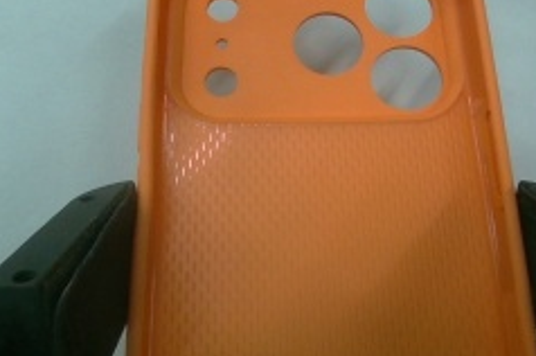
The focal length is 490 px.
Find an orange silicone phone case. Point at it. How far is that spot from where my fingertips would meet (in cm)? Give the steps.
Where the fingertips would meet: at (319, 213), depth ≈ 11.4 cm
Orange silicone phone case: at (332, 330), depth ≈ 8.6 cm
Forward = object depth - fingertip depth = 8.6 - 11.4 = -2.8 cm
Right of the fingertips ≈ 0.0 cm
Down from the fingertips ≈ 1.9 cm
Distance = sqrt(forward^2 + right^2 + down^2) = sqrt((-2.8)^2 + 0.0^2 + 1.9^2) = 3.4 cm
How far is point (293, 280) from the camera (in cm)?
8.8
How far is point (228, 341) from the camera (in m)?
0.09
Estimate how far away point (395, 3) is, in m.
0.14
